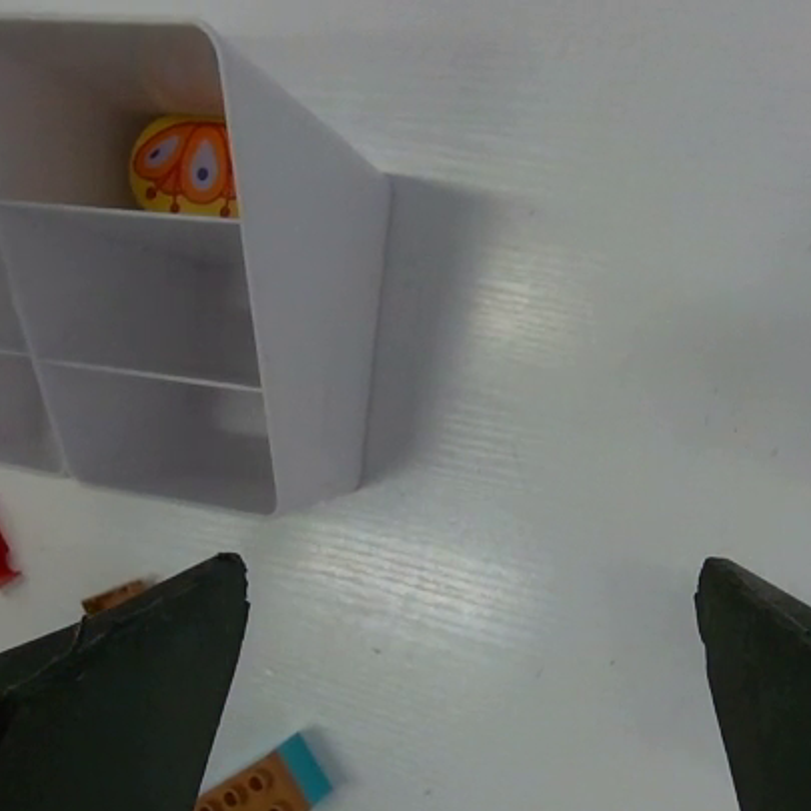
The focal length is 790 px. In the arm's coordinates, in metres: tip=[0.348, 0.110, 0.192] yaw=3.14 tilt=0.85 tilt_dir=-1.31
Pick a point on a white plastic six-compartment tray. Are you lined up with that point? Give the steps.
White plastic six-compartment tray: at (311, 301)
Where the gripper would land, going straight down: (613, 496)
Offset right in the image ≈ -0.096 m
Offset up in the image ≈ 0.073 m
Image right, in the arm's axes = (cos(yaw), sin(yaw)) = (cos(3.14), sin(3.14)) = (-1.000, 0.002)
Image up, in the arm's axes = (-sin(yaw), cos(yaw)) = (-0.002, -1.000)
Move = offset right · image right + offset up · image up = -0.096 · (-1.000, 0.002) + 0.073 · (-0.002, -1.000) = (0.096, -0.073) m
New position = tip + move = (0.348, 0.110) + (0.096, -0.073) = (0.444, 0.037) m
Length of the move = √(0.096² + (-0.073)²) = 0.121 m
Lined up (within 0.02 m)? 0.121 ≥ 0.02, so no
